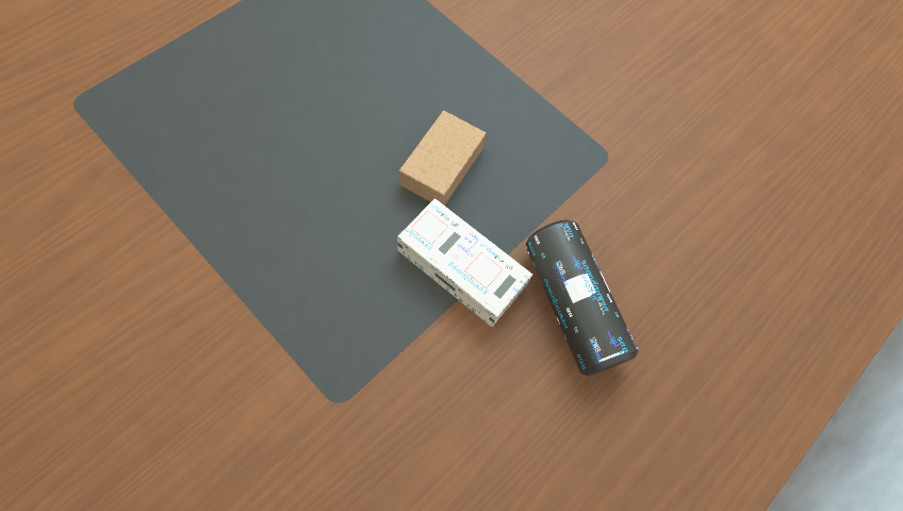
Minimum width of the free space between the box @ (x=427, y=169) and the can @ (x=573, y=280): 9.0 cm
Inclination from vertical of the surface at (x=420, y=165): 90 deg
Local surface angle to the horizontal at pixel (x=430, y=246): 0 deg
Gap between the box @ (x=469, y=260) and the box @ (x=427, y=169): 1.0 cm
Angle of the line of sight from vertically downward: 23 deg
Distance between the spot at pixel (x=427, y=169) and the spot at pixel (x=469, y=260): 10.4 cm
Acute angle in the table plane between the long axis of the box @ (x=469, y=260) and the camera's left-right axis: 40 deg
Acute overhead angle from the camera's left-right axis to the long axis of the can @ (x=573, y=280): 70 deg
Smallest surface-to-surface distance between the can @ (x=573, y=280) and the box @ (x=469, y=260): 0.8 cm
